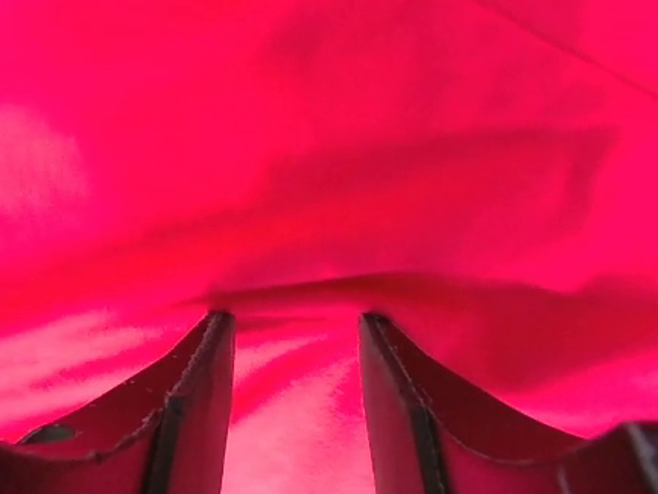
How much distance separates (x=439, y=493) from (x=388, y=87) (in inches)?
2.88

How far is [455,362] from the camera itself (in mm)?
144

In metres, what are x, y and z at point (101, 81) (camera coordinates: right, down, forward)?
(-0.046, -0.033, 0.117)

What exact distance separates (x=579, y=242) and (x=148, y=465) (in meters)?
0.10

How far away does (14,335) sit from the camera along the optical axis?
0.15 metres

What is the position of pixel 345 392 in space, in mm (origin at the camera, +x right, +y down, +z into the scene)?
(4, 39, 160)

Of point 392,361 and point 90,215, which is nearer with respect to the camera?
point 392,361

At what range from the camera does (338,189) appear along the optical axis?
0.410 ft

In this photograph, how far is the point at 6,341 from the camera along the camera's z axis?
15.1 centimetres

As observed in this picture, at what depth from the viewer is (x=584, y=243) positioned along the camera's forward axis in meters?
0.13

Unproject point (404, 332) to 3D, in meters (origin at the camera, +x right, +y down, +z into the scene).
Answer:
(0.018, 0.020, 0.143)

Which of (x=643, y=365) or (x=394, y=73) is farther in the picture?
(x=643, y=365)

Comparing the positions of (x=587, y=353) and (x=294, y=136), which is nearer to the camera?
(x=294, y=136)

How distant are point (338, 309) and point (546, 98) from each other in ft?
0.21

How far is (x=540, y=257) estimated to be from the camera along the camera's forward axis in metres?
0.13

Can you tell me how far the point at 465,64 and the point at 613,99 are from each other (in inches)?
1.11

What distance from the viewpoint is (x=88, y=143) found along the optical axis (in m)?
0.12

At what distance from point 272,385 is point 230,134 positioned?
0.236 ft

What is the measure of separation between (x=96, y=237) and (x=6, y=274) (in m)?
0.03

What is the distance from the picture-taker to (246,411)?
0.539 feet

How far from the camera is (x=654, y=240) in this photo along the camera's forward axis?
12.5cm
